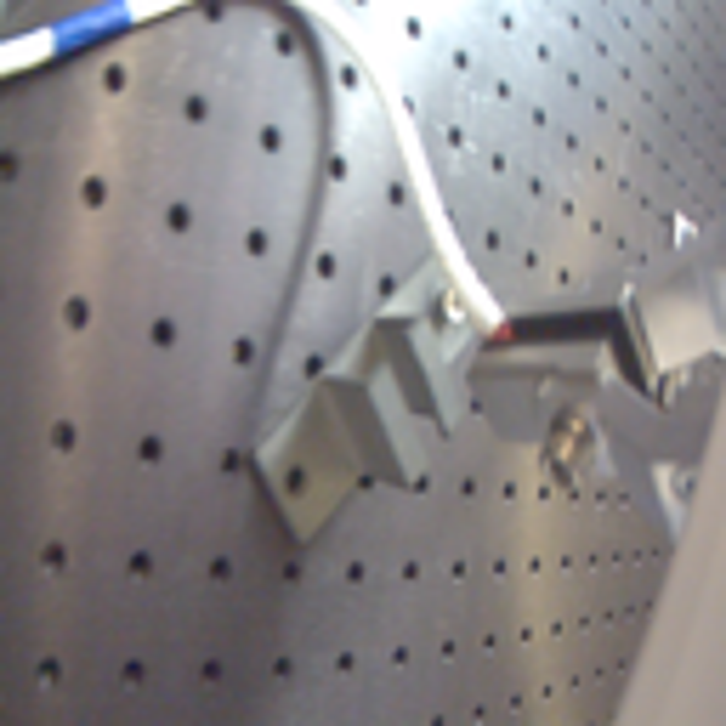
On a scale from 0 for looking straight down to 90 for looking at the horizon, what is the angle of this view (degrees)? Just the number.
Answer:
36
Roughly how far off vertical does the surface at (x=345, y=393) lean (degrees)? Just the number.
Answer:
4
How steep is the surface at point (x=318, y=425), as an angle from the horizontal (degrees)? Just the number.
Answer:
0
